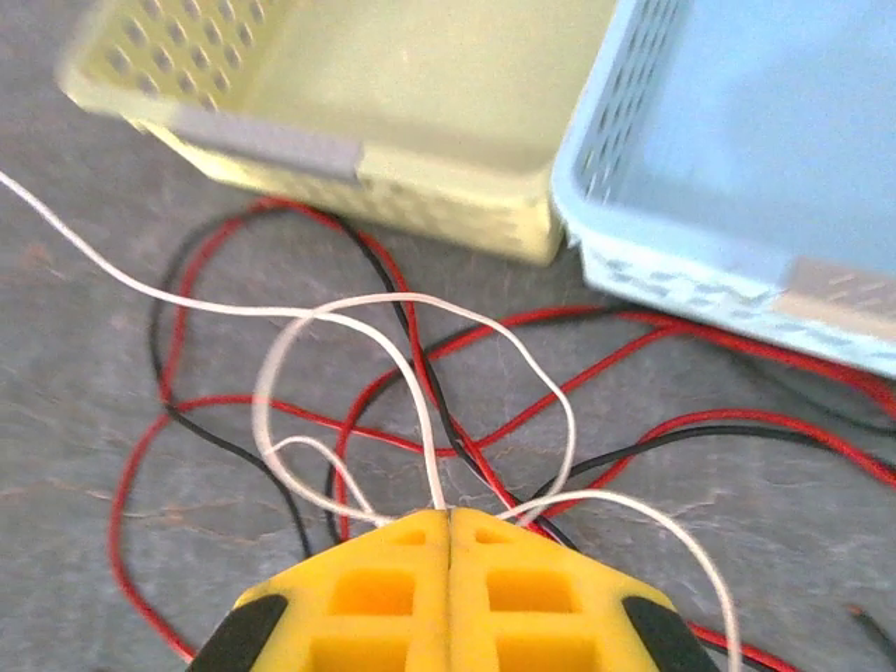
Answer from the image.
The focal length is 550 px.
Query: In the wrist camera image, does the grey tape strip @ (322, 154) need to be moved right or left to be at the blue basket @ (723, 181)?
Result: Right.
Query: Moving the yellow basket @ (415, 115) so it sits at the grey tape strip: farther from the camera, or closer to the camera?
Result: Closer.
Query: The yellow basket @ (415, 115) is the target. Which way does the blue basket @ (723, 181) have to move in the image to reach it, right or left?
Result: Left.
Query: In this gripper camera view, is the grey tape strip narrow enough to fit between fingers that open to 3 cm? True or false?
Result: True.
